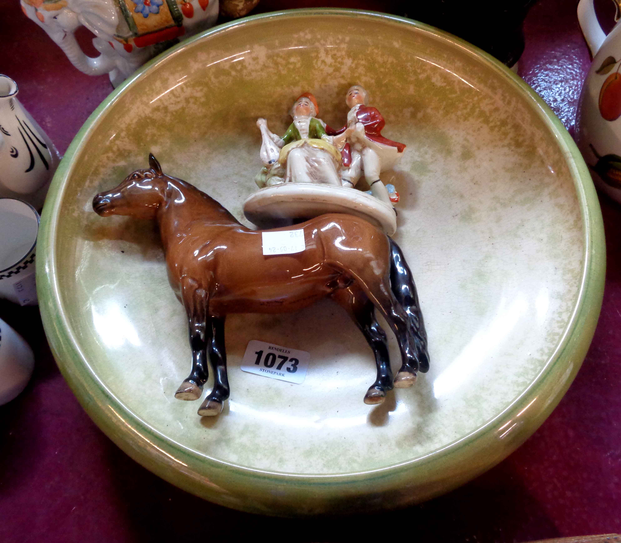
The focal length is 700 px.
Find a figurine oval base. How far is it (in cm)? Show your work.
Pixel: (315, 205)
Endpoints: (245, 202), (393, 209)
Apparent size = √((393 − 245)² + (209 − 202)²) = 148 px
Actual size ≈ 9.1 cm
Depth = focal length × actual size / apparent size = 700 × 9.1 / 148 = 43.0 cm
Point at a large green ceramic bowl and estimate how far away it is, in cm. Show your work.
Pixel: (450, 240)
Endpoints: (41, 296), (602, 240)
Apparent size = √((602 − 41)² + (296 − 240)²) = 564 px
Actual size ≈ 36.7 cm
Depth = focal length × actual size / apparent size = 700 × 36.7 / 564 = 45.5 cm
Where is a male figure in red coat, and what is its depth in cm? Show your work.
Pixel: (366, 144)
Endpoints: (354, 85), (379, 199)
Apparent size = √((379 − 354)² + (199 − 85)²) = 117 px
Actual size ≈ 8.1 cm
Depth = focal length × actual size / apparent size = 700 × 8.1 / 117 = 48.5 cm
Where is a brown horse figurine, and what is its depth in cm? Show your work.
Pixel: (271, 281)
Endpoints: (92, 206), (425, 336)
Apparent size = √((425 − 92)² + (336 − 206)²) = 357 px
Actual size ≈ 21.2 cm
Depth = focal length × actual size / apparent size = 700 × 21.2 / 357 = 41.6 cm
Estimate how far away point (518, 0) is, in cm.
49.9
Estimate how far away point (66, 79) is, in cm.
66.0
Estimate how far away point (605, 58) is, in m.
0.49
